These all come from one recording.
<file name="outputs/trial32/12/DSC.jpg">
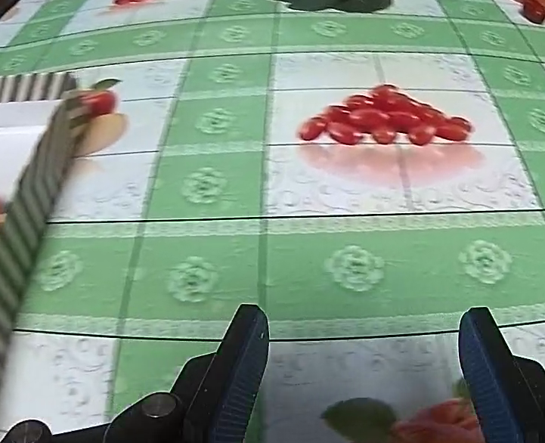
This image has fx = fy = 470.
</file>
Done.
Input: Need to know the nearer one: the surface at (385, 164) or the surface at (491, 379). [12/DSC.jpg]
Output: surface at (491, 379)
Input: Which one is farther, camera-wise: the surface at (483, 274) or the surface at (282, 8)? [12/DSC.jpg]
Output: surface at (282, 8)
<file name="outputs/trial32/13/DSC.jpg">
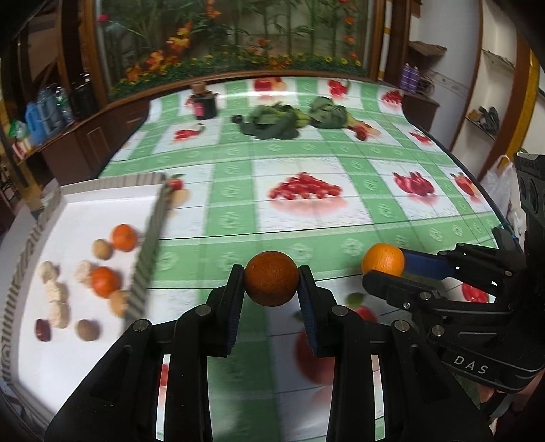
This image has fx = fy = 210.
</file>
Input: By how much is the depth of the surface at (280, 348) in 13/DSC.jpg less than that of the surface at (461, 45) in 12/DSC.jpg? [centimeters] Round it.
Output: 16
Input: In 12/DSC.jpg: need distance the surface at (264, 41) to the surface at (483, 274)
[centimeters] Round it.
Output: 22
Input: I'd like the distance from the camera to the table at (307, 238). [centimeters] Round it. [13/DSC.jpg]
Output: 22
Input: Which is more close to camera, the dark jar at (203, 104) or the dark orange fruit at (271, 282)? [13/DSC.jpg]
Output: dark orange fruit
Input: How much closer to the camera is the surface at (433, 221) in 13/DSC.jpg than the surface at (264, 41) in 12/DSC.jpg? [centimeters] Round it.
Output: 8
